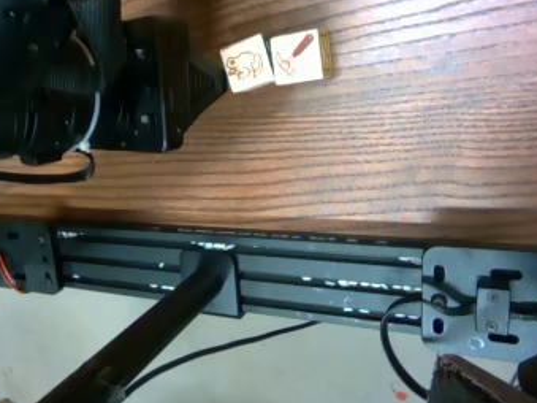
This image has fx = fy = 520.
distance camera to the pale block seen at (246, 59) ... 0.329m
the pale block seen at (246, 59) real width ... 0.030m
